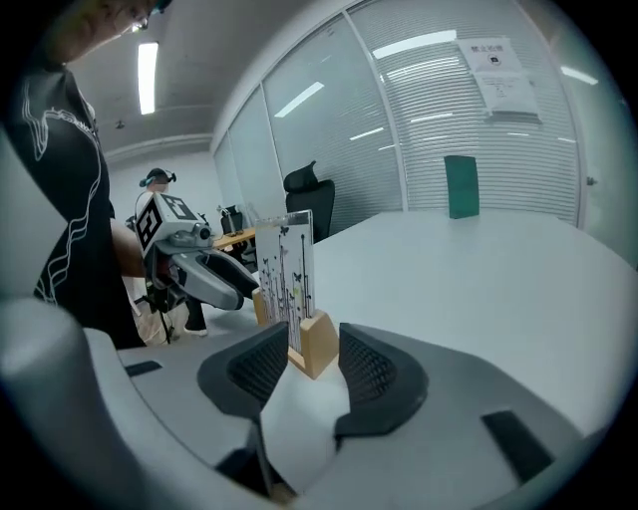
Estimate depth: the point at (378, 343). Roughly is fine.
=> 3 inches
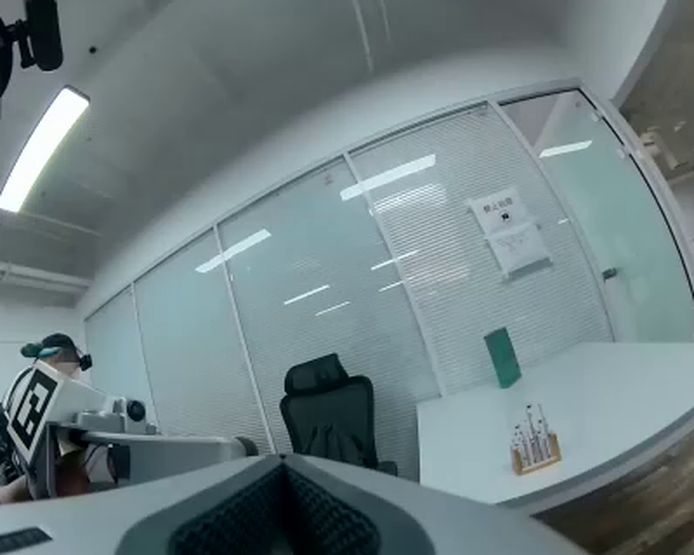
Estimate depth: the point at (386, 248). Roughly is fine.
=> 64 inches
